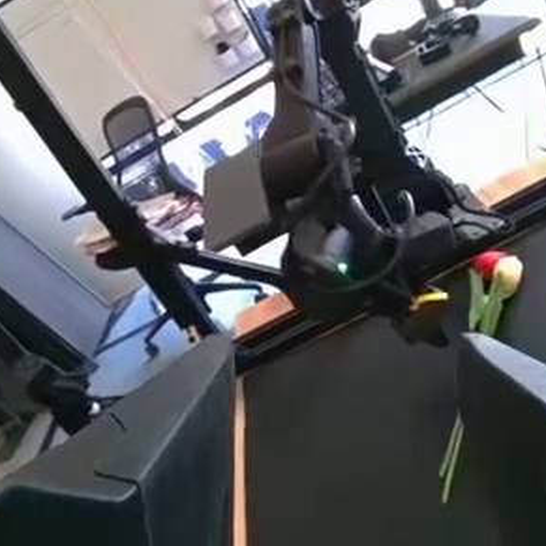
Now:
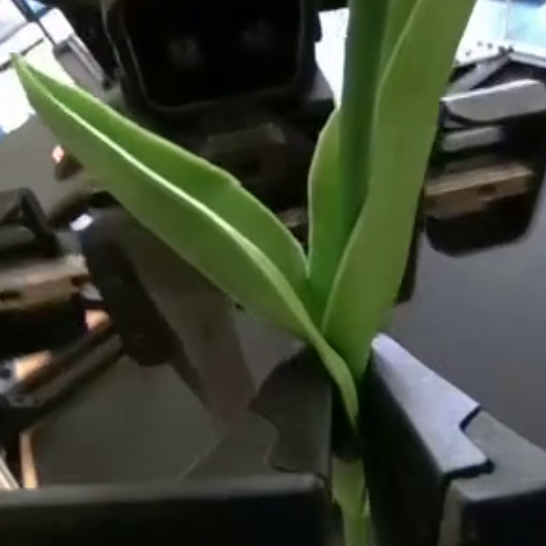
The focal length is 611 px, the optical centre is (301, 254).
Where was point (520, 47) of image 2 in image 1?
out of view
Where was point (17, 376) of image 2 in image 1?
[236, 333]
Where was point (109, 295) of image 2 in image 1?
moved
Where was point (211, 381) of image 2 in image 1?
moved
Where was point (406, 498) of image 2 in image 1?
on the gripper
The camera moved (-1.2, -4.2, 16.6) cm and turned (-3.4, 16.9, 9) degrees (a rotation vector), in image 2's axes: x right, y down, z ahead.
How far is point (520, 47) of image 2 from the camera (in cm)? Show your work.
Same point in image 1: out of view, so can't triangulate
Depth ≈ 74.7 cm
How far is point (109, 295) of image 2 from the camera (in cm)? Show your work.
Same point in image 1: it moved, so can't triangulate
Depth ≈ 15.5 cm
